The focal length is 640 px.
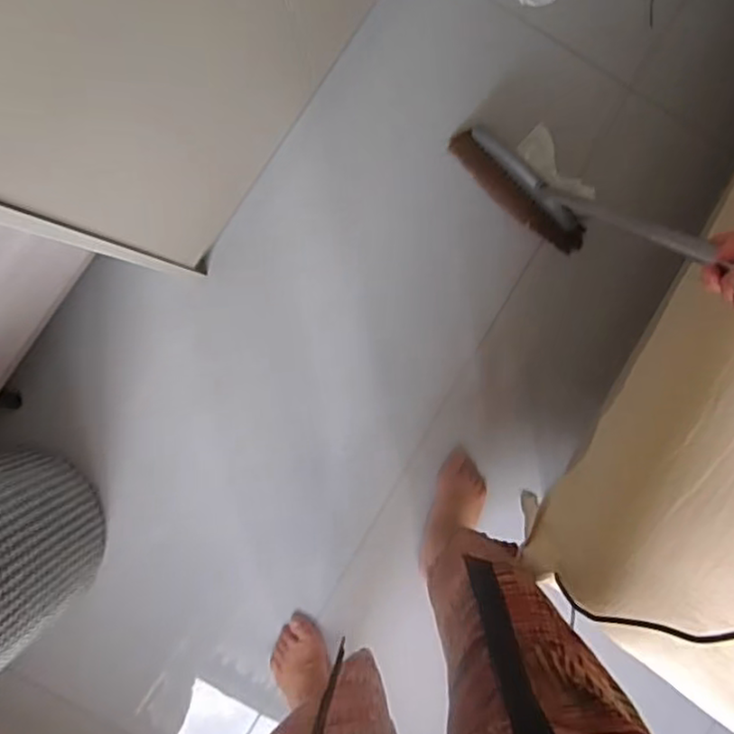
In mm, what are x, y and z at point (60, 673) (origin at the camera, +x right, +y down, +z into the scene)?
(-555, 558, 1389)

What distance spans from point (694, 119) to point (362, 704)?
1233 millimetres

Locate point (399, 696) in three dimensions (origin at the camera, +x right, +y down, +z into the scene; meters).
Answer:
(0.069, 0.541, 1.152)

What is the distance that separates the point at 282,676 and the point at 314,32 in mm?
1132

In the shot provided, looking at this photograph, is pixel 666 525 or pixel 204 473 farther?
pixel 204 473

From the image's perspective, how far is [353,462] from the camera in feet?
4.107

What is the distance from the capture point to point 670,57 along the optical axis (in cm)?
118.1

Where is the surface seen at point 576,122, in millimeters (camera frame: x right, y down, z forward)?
(450, -525, 1252)

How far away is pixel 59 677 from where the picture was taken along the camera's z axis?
4.555ft

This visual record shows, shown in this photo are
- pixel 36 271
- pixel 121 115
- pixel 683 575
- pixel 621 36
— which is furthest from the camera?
pixel 621 36

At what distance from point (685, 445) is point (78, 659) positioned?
1221mm

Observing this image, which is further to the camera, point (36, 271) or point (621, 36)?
point (621, 36)

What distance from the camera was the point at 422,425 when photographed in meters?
1.229

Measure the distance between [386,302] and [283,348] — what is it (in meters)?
0.215

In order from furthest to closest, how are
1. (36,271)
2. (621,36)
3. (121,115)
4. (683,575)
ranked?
(621,36) > (36,271) > (121,115) > (683,575)

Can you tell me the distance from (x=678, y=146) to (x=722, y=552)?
3.071 feet

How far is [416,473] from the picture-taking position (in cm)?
122.5

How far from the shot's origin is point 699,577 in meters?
0.704

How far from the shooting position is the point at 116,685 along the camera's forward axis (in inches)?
55.14

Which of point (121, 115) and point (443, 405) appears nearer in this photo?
point (121, 115)

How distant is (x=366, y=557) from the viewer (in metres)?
1.232

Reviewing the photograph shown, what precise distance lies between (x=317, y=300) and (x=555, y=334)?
0.469 meters

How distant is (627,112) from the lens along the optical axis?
1243mm
